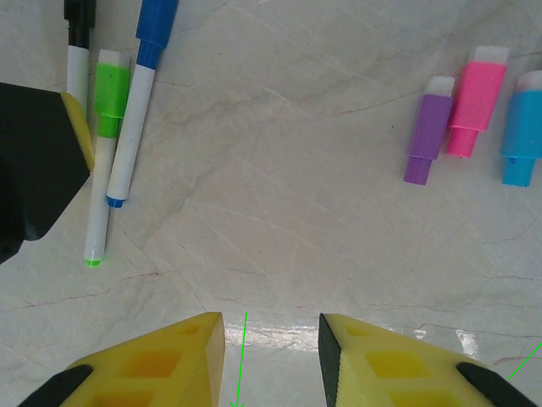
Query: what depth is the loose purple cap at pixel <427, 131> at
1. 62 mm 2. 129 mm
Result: 2
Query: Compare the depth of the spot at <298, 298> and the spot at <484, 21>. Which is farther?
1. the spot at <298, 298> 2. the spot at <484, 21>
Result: 1
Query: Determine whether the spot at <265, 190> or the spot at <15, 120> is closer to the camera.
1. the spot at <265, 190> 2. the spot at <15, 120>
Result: 2
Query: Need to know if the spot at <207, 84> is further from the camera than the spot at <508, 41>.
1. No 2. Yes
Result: 2
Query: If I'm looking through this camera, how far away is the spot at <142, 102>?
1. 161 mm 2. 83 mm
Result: 1
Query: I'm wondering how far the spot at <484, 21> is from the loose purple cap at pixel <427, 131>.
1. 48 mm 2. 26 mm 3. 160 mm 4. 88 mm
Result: 1
